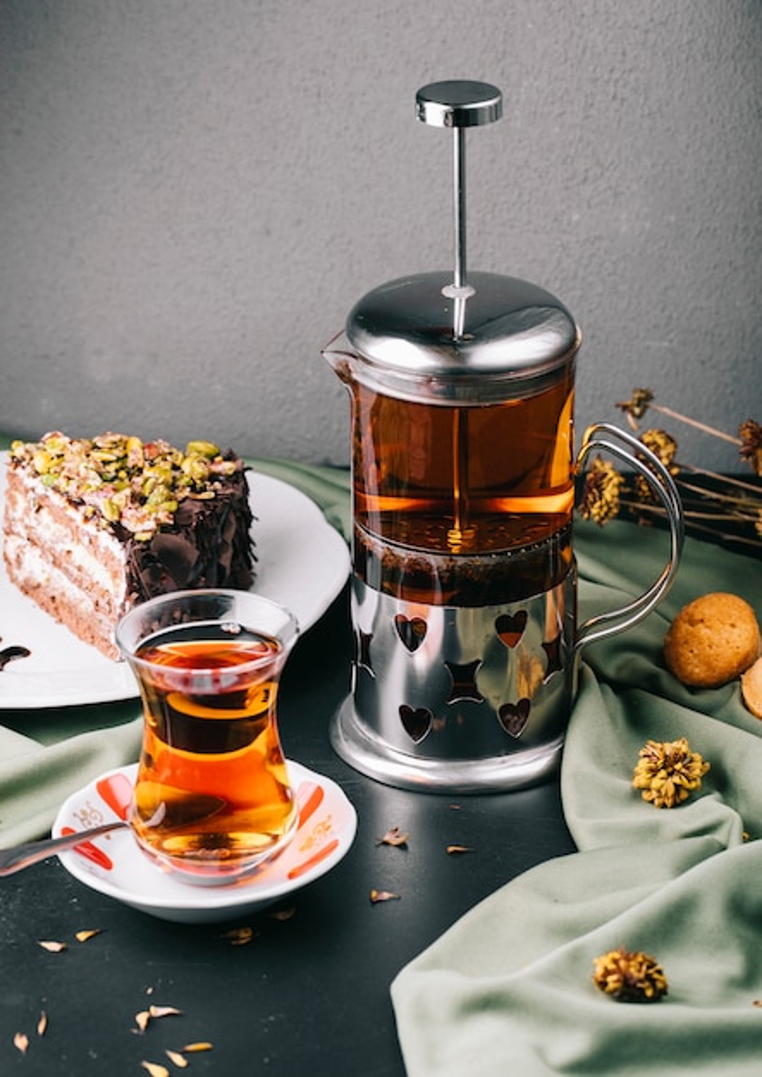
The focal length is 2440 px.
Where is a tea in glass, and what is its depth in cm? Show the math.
Location: (210, 732)
Edge pixels: (207, 590), (214, 880)
Span in the image = √((214 - 207)² + (880 - 590)²) = 290 px
True span ≈ 10.4 cm
Depth = focal length · true span / span in the image = 2440 · 10.4 / 290 = 87.5 cm
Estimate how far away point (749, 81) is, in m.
1.175
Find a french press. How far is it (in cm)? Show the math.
Location: (468, 515)
Edge pixels: (468, 81), (468, 788)
Span in the image = 788 - 81 = 707 px
True span ≈ 27.4 cm
Depth = focal length · true span / span in the image = 2440 · 27.4 / 707 = 94.6 cm
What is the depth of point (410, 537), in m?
0.949
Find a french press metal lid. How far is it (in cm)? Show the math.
Location: (460, 305)
Edge pixels: (456, 81), (463, 401)
Span in the image = √((463 - 456)² + (401 - 81)²) = 320 px
True span ≈ 12.0 cm
Depth = focal length · true span / span in the image = 2440 · 12.0 / 320 = 91.5 cm
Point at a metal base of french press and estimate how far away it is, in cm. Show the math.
Location: (458, 692)
Edge pixels: (334, 718), (570, 668)
Span in the image = √((570 - 334)² + (718 - 668)²) = 241 px
True span ≈ 9.5 cm
Depth = focal length · true span / span in the image = 2440 · 9.5 / 241 = 96.2 cm
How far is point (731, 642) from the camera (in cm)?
101.9
